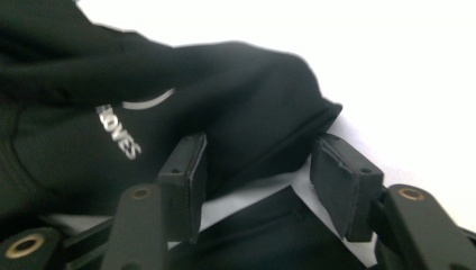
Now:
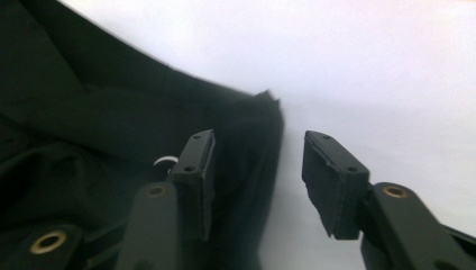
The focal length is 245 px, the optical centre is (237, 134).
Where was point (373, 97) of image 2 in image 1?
out of view
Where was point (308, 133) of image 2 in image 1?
on the gripper
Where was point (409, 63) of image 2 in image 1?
out of view
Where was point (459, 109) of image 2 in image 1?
out of view
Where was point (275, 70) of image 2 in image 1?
[394, 45]
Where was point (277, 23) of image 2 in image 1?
out of view
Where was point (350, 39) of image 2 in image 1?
out of view
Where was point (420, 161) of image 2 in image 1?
out of view
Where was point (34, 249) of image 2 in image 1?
on the gripper
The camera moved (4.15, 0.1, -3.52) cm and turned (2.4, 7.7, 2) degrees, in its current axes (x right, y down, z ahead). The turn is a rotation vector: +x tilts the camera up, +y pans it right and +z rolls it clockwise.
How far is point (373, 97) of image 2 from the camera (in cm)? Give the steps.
In image 1: out of view, so can't triangulate
Estimated depth ≈ 16.5 cm
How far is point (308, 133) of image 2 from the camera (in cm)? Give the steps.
In image 1: it moves with the camera, so can't triangulate
Estimated depth ≈ 9.9 cm
